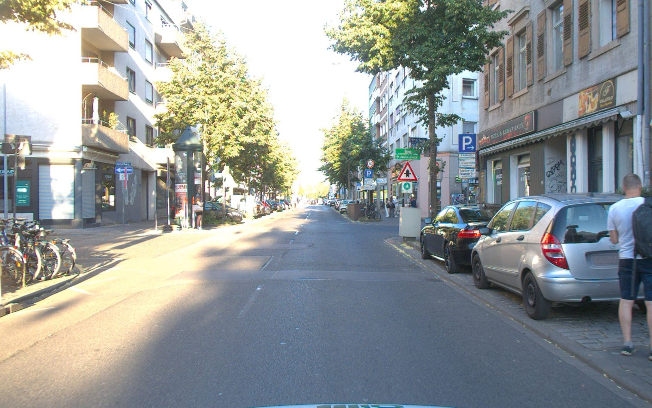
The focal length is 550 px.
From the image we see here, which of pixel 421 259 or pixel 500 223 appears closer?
pixel 500 223

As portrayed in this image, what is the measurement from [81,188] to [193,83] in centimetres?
940

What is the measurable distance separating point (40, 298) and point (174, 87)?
27.4 m

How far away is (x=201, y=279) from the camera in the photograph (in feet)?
35.1

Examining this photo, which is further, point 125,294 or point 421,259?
point 421,259

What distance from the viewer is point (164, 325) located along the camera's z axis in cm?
687

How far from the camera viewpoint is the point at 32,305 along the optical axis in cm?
816

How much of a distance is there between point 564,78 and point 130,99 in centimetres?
2760

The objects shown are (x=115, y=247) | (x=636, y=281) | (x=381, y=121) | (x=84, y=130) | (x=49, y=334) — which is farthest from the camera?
(x=381, y=121)

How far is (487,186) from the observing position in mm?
23332

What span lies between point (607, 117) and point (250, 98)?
74.7 feet

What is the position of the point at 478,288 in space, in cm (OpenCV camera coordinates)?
(262, 149, 978)

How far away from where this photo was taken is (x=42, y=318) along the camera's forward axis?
7440 mm

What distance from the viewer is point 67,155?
27.8 meters

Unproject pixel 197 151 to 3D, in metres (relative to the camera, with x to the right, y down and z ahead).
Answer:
(-7.39, -2.59, 30.24)

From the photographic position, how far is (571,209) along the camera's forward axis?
22.9ft

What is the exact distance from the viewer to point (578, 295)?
676 cm

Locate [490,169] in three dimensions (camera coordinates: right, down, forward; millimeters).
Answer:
(6774, -1266, 23345)

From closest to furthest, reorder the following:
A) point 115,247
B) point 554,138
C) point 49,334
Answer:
1. point 49,334
2. point 554,138
3. point 115,247

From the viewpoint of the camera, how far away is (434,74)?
1520 centimetres

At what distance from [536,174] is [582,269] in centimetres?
1215

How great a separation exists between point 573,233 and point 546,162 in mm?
11219
